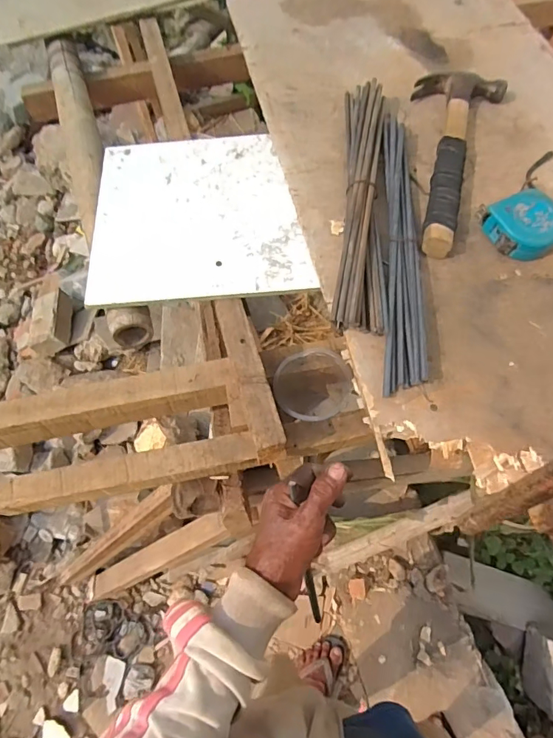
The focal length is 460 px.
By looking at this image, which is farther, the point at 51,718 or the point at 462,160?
the point at 51,718

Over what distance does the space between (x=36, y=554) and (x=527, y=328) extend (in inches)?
56.04

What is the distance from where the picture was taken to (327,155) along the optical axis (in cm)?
64.5

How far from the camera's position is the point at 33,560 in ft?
4.407

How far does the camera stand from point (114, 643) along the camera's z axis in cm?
125.0

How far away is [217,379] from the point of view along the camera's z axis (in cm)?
56.2

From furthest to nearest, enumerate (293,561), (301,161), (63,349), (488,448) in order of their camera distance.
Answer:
(63,349), (301,161), (488,448), (293,561)

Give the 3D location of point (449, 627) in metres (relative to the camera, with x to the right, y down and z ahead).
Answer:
(0.471, 0.703, 1.238)

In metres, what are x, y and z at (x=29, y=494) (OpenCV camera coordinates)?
(-0.269, 0.136, 0.502)

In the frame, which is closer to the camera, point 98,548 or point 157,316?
point 98,548

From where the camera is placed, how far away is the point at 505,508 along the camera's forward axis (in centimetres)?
35.7

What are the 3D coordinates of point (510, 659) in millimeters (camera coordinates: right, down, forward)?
(786, 975, 1526)

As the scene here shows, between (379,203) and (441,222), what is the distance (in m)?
0.096

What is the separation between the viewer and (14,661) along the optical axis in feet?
4.033

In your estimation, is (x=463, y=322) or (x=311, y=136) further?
(x=311, y=136)

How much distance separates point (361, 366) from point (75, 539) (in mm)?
1218

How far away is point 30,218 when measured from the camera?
6.760ft

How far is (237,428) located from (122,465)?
13.4cm

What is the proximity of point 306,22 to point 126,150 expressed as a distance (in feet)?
1.372

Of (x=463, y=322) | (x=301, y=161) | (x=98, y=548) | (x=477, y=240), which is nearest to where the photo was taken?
(x=463, y=322)

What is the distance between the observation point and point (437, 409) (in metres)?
0.471

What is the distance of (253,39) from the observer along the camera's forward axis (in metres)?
0.793

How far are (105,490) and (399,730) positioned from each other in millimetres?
411
